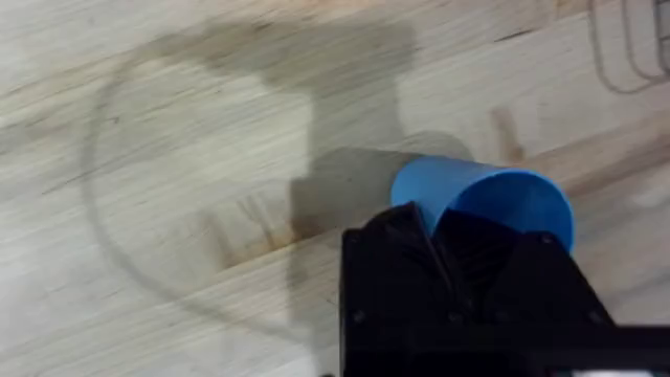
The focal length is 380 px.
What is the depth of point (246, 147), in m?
0.261
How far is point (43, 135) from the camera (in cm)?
24.1
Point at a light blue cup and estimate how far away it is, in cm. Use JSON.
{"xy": [508, 195], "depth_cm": 19.0}
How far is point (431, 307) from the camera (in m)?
0.099
